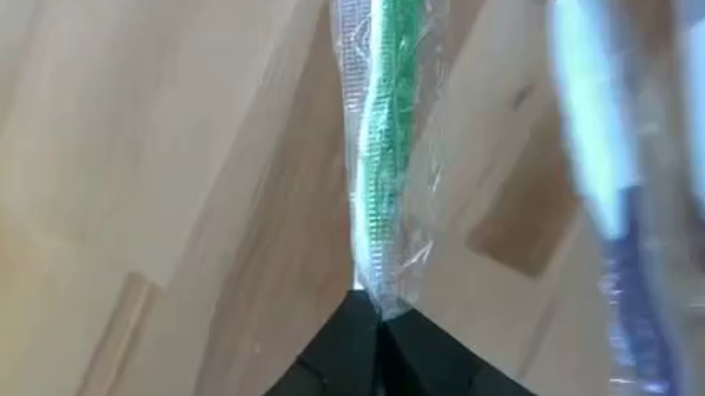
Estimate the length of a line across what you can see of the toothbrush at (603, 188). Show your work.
True size ≈ 1.4 cm
Edge pixels: (580, 193), (640, 182)
Size in pixels = √((640 - 580)² + (193 - 182)²) = 61 px
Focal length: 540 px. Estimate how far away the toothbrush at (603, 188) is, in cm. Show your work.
Distance = focal length × true size / size in pixels = 540 × 1.4 / 61 = 12.4 cm
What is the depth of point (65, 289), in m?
0.15
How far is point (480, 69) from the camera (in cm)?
13.2
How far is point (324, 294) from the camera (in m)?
0.14
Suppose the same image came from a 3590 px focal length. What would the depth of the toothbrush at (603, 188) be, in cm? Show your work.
Distance = focal length × true size / size in pixels = 3590 × 1.4 / 61 = 82.4 cm
